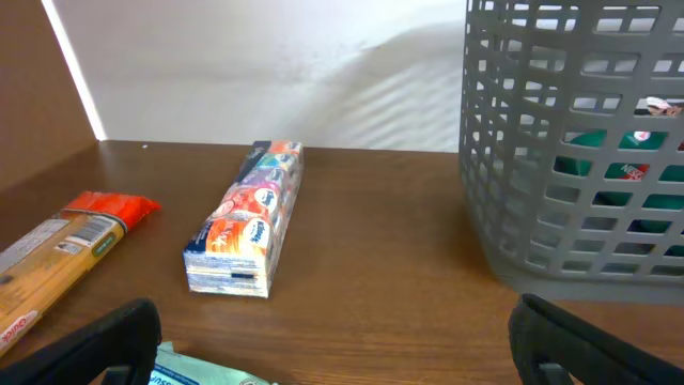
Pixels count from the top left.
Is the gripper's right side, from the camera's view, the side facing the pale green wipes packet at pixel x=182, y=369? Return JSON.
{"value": "no"}
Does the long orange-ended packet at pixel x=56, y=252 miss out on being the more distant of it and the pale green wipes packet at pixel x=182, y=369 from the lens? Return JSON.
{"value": "no"}
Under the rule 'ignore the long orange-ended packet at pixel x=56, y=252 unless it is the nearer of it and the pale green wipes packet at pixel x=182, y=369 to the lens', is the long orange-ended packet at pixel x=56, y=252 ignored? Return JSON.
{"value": "yes"}
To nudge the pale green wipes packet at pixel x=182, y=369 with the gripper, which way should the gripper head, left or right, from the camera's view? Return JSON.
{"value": "left"}
